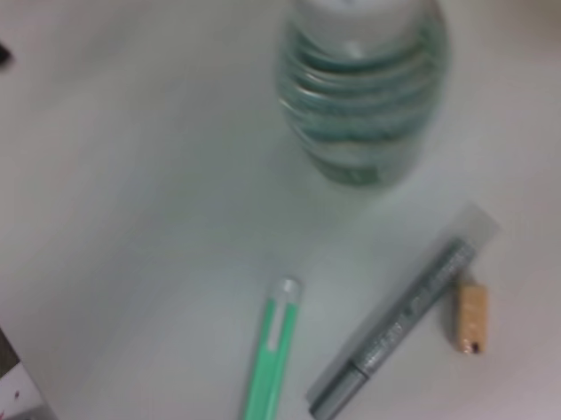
Input: If you measured from the camera, would the spot at pixel 374,255 or the spot at pixel 49,64 be closer?
Output: the spot at pixel 374,255
Input: If you measured from the camera, would the spot at pixel 319,189 or the spot at pixel 72,14 be closer?
Output: the spot at pixel 319,189
Input: Along the viewing direction, how far away is the spot at pixel 238,195? Roughly is fine.
Output: 299 millimetres
Input: Can you tell how far the spot at pixel 48,95 is from the camera? Roughly is fine.
Output: 330 millimetres
Input: From where this photo was taken, how far away is the spot at pixel 260,124? Roughly is fine.
Output: 303 millimetres
